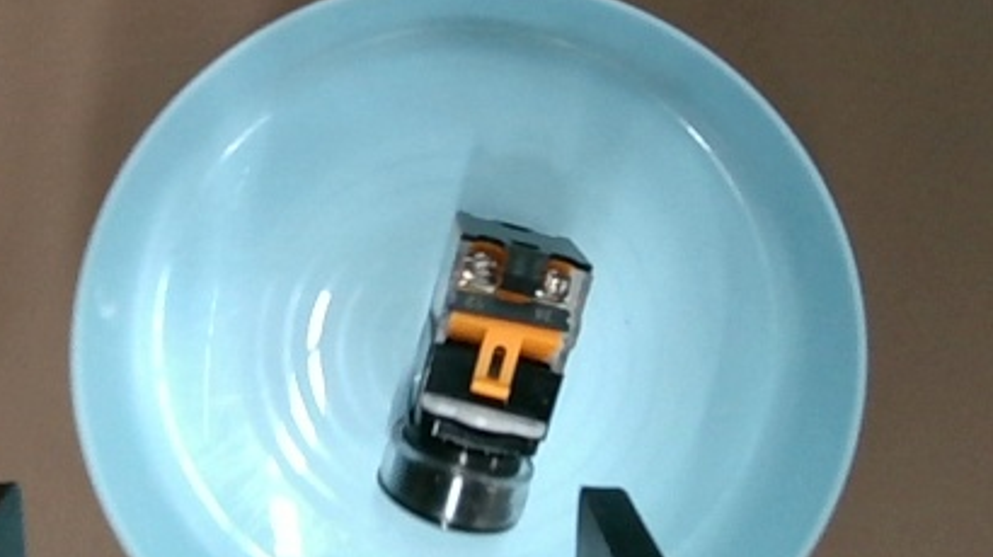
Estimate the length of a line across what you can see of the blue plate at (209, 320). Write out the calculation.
True size ≈ 18.4 cm
Edge pixels: (123, 544), (803, 151)
Apparent size = √((803 - 123)² + (544 - 151)²) = 785 px
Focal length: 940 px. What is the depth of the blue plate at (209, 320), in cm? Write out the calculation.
Depth = focal length × true size / apparent size = 940 × 18.4 / 785 = 22.0 cm
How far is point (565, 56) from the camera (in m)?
0.22
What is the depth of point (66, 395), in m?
0.25
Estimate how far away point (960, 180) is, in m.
0.23
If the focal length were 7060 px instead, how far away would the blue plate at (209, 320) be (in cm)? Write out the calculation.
Depth = focal length × true size / apparent size = 7060 × 18.4 / 785 = 165.5 cm
